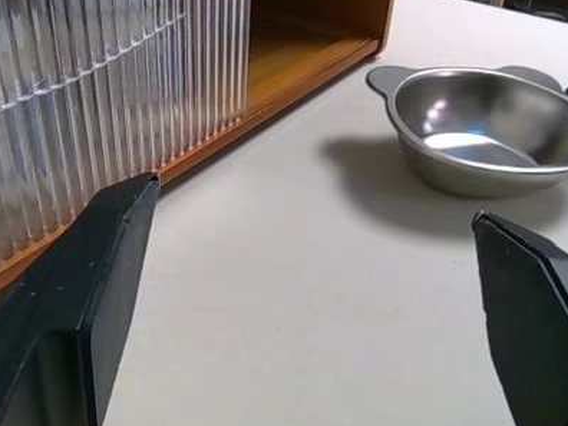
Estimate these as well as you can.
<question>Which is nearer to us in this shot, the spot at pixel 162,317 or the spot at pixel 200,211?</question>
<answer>The spot at pixel 162,317.</answer>
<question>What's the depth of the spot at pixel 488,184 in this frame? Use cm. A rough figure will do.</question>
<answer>Approx. 33 centimeters.</answer>
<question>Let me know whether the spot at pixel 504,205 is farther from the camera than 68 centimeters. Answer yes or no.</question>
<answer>No.</answer>
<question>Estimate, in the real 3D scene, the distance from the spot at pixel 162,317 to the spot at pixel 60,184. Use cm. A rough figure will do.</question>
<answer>Approx. 8 centimeters.</answer>
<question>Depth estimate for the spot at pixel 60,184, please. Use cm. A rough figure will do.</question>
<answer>Approx. 26 centimeters.</answer>
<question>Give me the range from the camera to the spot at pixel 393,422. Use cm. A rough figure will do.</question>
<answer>Approx. 23 centimeters.</answer>
